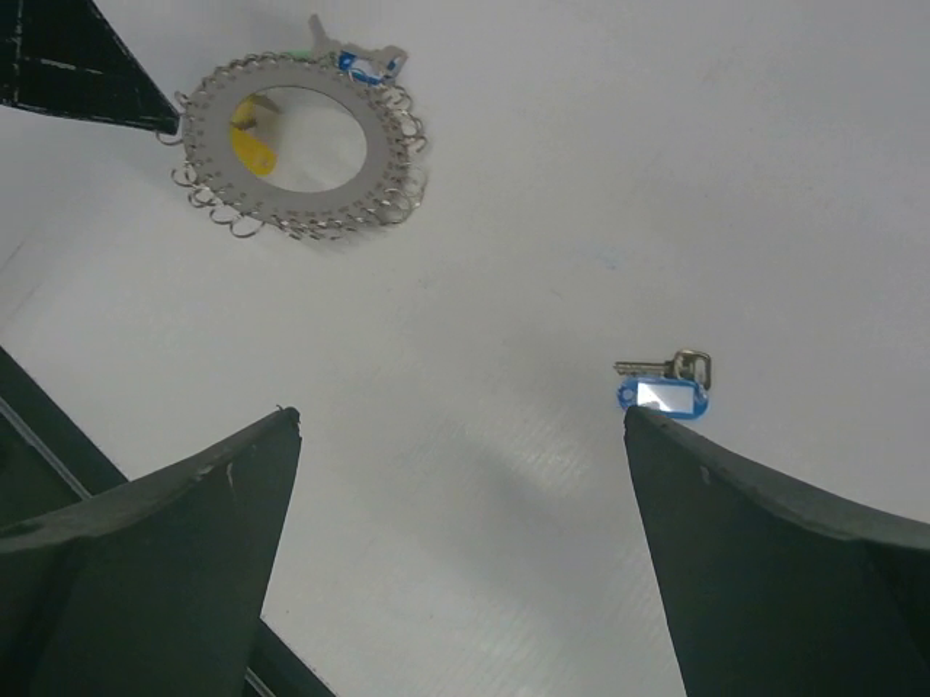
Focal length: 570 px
With the gripper as reference, the blue-tagged key at (676, 398) sits to the right.
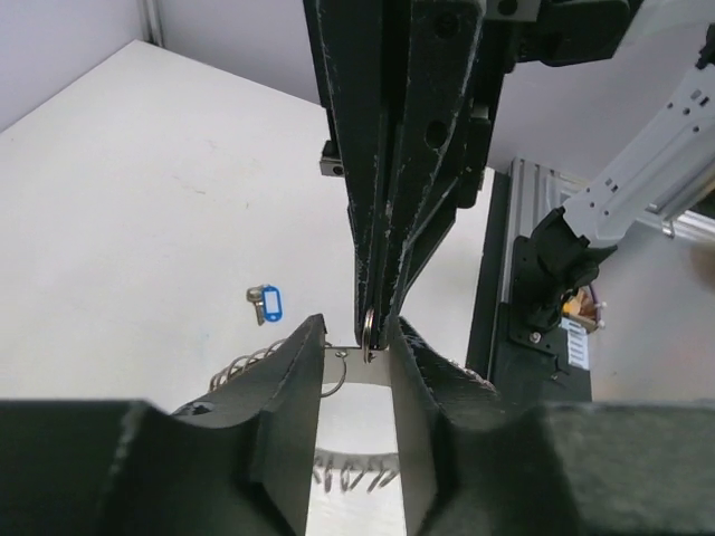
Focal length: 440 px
With the gripper as reference, the blue-tagged key sits to the left.
